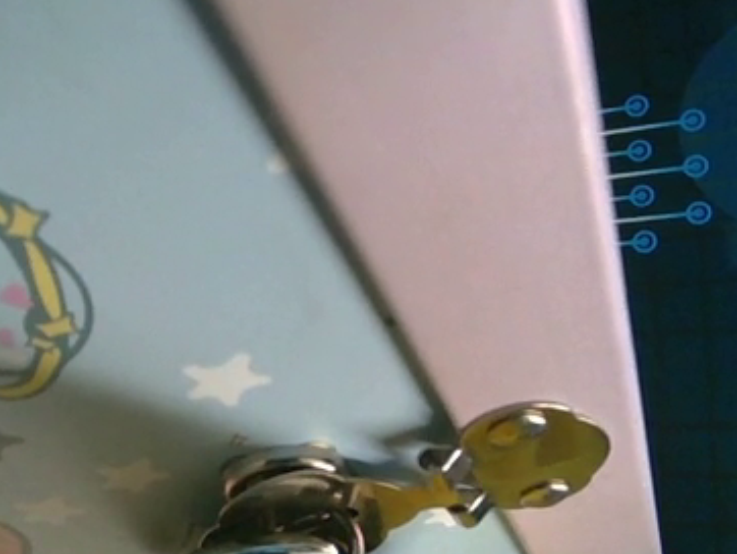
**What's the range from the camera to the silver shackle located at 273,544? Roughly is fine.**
7cm

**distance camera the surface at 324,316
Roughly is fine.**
6cm

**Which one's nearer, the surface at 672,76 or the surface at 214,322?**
The surface at 214,322

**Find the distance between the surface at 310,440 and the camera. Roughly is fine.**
7cm

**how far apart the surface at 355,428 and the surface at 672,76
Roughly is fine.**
67cm

